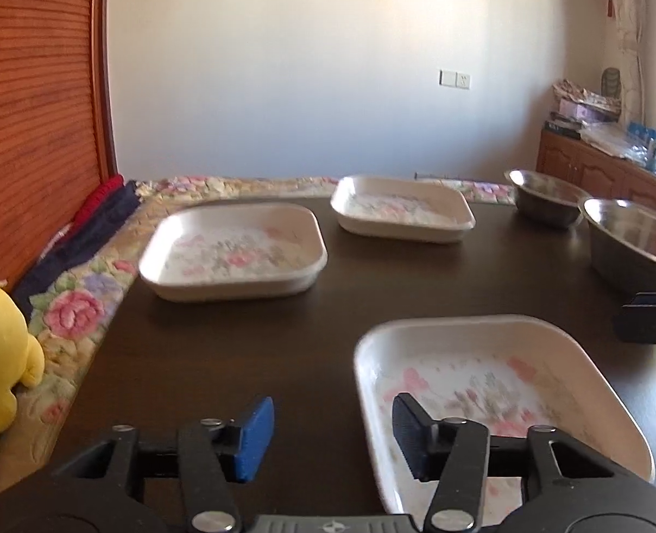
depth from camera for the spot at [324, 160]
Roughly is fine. The spot at [324, 160] sits about 216 cm away.
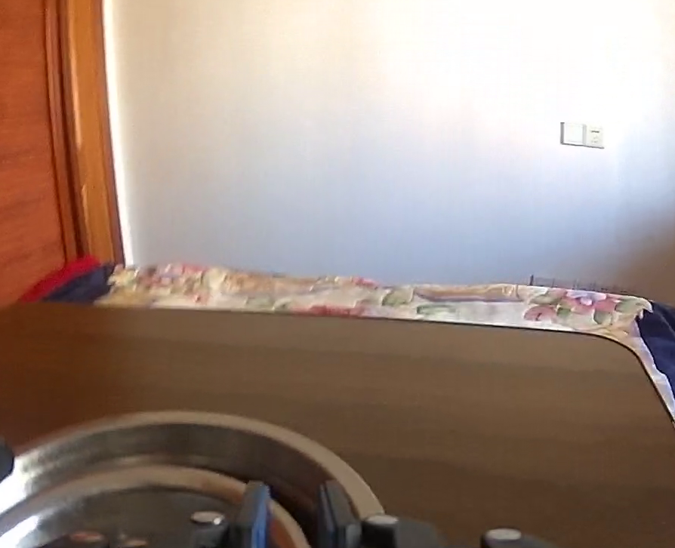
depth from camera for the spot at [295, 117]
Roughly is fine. The spot at [295, 117] sits about 217 cm away.
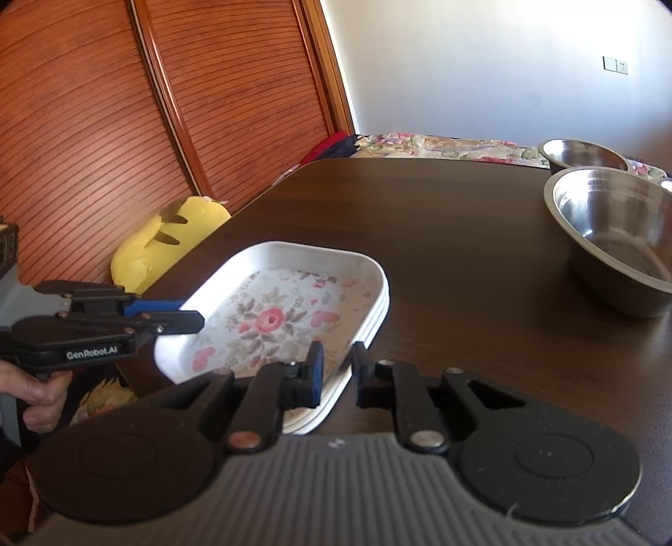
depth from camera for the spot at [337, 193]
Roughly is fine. The spot at [337, 193] sits about 42 cm away.
